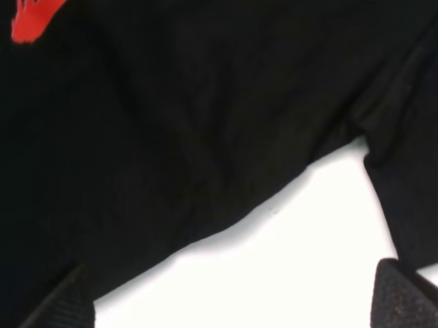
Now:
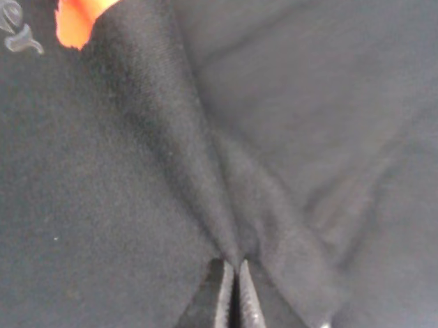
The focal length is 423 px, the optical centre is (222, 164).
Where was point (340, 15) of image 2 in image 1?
out of view
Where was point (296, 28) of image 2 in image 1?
out of view
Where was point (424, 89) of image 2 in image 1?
out of view
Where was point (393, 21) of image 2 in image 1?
out of view
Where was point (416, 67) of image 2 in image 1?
out of view
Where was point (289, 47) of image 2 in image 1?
out of view
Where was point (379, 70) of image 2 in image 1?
out of view
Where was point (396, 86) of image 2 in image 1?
out of view
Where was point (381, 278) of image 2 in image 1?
out of view
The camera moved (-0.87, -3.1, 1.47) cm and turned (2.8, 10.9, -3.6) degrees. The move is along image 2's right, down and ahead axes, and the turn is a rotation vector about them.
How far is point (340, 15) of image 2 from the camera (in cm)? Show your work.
Match in image 1: out of view, so can't triangulate
Depth ≈ 17.1 cm
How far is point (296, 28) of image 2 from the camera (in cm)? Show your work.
Match in image 1: out of view, so can't triangulate
Depth ≈ 16.9 cm
